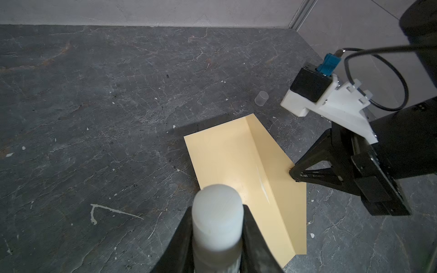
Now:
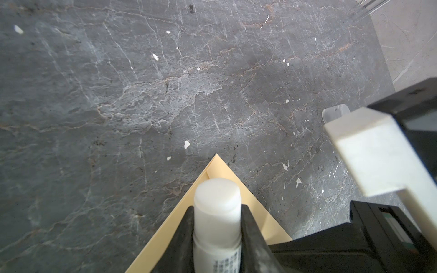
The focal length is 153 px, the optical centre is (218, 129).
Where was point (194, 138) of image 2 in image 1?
[177, 123]
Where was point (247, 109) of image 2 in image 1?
[202, 108]
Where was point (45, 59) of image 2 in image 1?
[121, 109]
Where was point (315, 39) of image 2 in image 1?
[243, 63]
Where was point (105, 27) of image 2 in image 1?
[137, 94]
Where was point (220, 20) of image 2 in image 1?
[182, 75]
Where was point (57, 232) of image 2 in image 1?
[134, 157]
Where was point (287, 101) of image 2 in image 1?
[226, 99]
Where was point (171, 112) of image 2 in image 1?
[165, 116]
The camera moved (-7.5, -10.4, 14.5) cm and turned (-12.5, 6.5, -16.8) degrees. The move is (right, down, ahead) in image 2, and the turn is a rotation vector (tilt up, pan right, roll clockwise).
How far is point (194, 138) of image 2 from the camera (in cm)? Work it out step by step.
In image 1: (177, 123)
Lens distortion: small
With the camera's turn undone = (177, 123) rotated by (12.5, -6.5, 16.8) degrees = (165, 73)
Parallax in y = 73 - 138 = -65 px
Pixels from centre = 73 - 129 = -56 px
Depth = (focal length · move down - pixels from centre · move ahead) / parallax = (153 · (-10.4) - (-56) · 14.5) / (-65) = (-1591.2 - (-812)) / (-65) = -779.2 / (-65) = 12.0 cm
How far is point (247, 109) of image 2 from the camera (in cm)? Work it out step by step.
In image 1: (202, 108)
Lens distortion: small
With the camera's turn undone = (202, 108) rotated by (12.5, -6.5, 16.8) degrees = (195, 65)
Parallax in x = 195 - 247 = -52 px
Pixels from centre = 195 - 218 = -23 px
Depth = (focal length · move right - pixels from centre · move ahead) / parallax = (153 · (-7.5) - (-23) · 14.5) / (-52) = (-1147.5 - (-333.5)) / (-52) = -814 / (-52) = 15.7 cm
